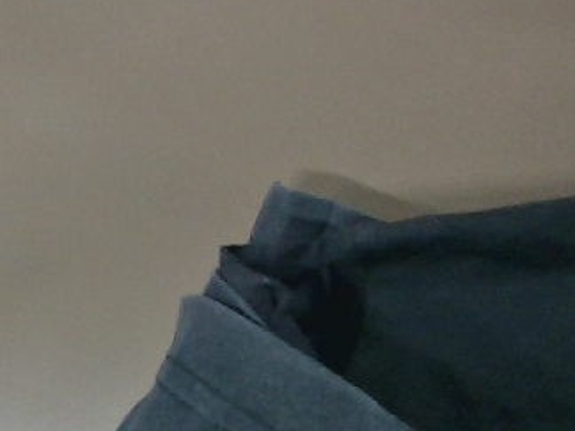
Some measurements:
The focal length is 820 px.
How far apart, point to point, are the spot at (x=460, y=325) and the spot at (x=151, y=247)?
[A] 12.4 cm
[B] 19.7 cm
[A] 12.4 cm
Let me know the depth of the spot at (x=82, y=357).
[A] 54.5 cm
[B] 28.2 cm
[B] 28.2 cm
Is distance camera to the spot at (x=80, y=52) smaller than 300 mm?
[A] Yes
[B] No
[B] No
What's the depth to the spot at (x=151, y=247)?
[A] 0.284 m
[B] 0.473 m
[A] 0.284 m
